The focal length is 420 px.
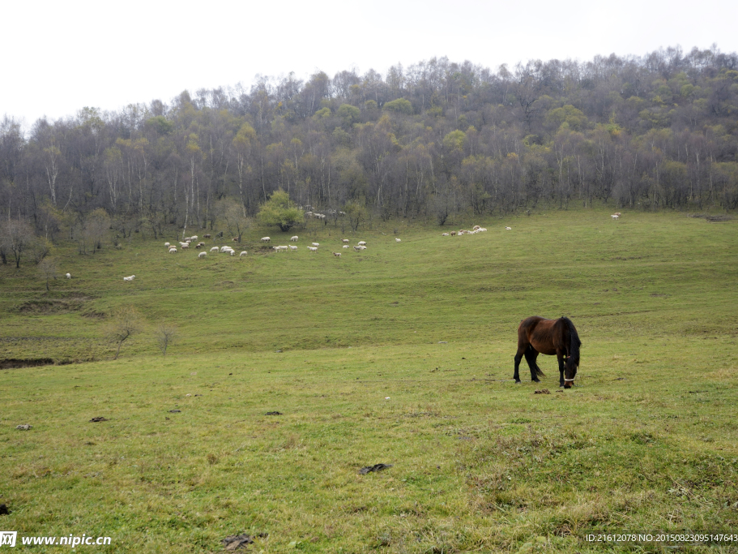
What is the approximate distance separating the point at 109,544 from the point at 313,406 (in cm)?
927

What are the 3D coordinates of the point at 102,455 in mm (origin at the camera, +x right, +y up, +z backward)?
(-6561, -4389, -10185)

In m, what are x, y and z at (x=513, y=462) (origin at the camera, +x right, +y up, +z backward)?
(2.76, -3.57, -8.23)

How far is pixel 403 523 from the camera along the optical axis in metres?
6.39

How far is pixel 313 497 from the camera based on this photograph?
7.62 meters

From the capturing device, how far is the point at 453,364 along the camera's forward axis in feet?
80.8

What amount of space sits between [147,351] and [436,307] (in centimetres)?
2934

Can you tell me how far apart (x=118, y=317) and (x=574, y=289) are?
4800 cm

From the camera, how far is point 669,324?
3562 cm

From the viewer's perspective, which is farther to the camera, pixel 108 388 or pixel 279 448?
pixel 108 388

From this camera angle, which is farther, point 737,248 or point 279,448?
point 737,248

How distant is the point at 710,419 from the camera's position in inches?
422

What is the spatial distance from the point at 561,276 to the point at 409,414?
1809 inches

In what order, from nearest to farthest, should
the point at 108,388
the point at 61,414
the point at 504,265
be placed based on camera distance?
the point at 61,414
the point at 108,388
the point at 504,265

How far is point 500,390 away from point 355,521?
11.6m

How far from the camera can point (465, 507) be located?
6.83 m

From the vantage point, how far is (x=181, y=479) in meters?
8.70

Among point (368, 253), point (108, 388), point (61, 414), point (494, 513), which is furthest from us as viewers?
point (368, 253)

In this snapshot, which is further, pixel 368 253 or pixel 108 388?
pixel 368 253

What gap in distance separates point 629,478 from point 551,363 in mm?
17973

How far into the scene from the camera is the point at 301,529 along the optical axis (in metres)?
6.49

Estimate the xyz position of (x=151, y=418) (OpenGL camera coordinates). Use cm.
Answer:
(-748, -487, -1425)

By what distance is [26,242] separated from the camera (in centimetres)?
6426
